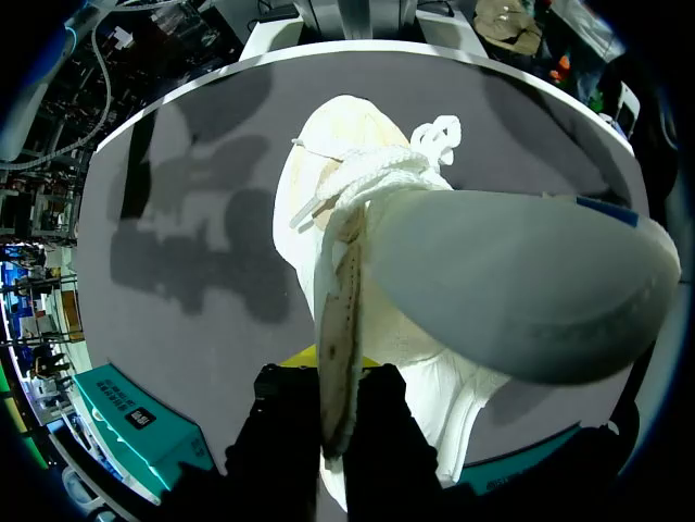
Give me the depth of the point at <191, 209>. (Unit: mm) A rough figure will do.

Roughly 261 millimeters.

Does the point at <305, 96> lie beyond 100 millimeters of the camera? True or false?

True.

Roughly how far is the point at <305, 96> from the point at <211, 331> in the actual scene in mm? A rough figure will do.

About 328 millimeters.

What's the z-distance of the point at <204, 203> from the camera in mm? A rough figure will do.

Depth: 257 millimeters.

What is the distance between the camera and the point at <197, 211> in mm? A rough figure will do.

It's roughly 259 millimeters from the lens.

